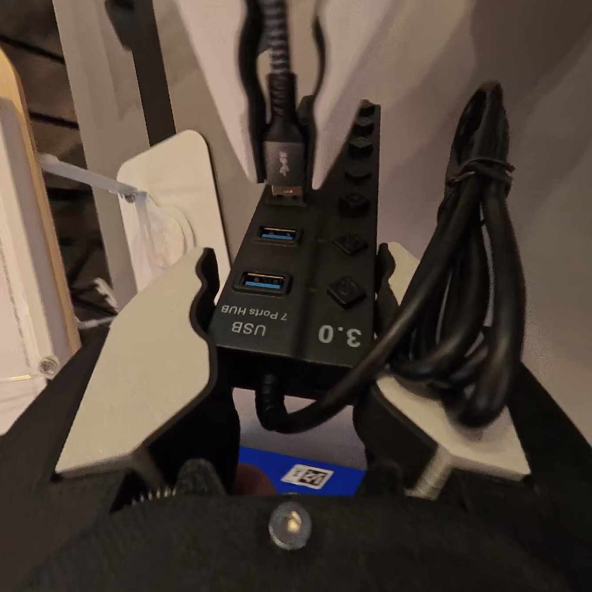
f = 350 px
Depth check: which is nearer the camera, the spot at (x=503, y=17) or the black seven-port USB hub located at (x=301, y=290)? The black seven-port USB hub located at (x=301, y=290).
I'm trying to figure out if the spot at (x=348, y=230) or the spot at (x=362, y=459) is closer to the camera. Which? The spot at (x=348, y=230).
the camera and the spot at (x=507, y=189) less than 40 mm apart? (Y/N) N.
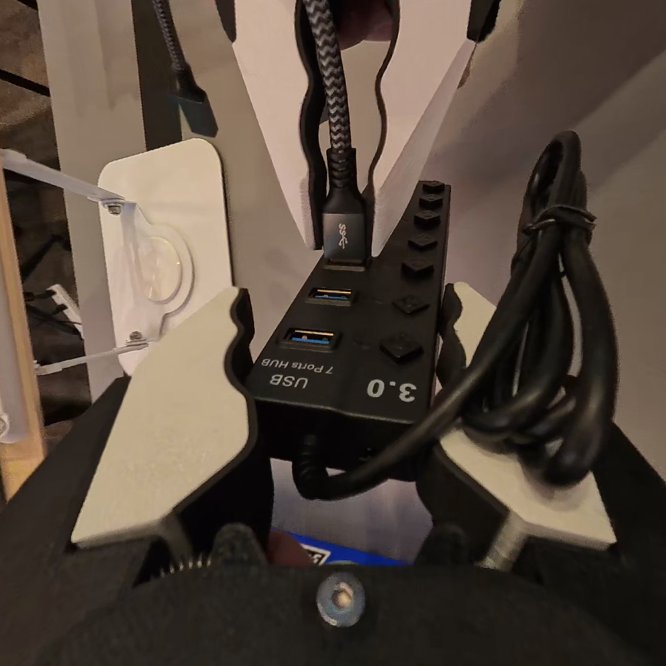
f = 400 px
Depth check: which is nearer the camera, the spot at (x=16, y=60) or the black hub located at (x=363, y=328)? The black hub located at (x=363, y=328).
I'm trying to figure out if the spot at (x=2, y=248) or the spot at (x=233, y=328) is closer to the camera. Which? The spot at (x=233, y=328).
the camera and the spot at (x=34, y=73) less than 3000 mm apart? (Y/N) Y.
